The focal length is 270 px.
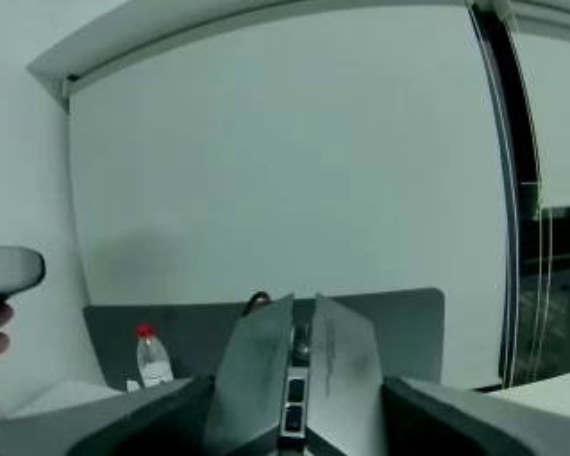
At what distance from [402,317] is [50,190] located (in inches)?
40.84

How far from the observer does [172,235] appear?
2.286 ft

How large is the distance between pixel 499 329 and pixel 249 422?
759 mm

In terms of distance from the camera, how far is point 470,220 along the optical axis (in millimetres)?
555

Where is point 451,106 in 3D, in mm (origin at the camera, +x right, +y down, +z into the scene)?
(390, -295, 553)

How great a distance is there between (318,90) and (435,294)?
514 mm

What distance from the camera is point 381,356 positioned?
1.384 feet

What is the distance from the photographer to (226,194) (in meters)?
0.662

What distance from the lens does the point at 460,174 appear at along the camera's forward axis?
556 mm

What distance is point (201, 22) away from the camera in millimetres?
664

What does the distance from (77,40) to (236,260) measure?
812 millimetres

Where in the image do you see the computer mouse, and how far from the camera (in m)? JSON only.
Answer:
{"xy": [299, 397], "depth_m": 0.091}

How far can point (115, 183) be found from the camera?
2.387 ft

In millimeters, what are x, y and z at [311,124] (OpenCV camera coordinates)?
(62, -245, 616)

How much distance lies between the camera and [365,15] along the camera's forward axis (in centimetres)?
57.8

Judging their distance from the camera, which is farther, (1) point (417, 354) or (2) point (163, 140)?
(2) point (163, 140)

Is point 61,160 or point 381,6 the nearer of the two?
point 381,6

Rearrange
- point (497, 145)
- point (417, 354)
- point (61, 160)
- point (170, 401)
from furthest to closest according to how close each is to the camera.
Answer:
1. point (61, 160)
2. point (497, 145)
3. point (417, 354)
4. point (170, 401)
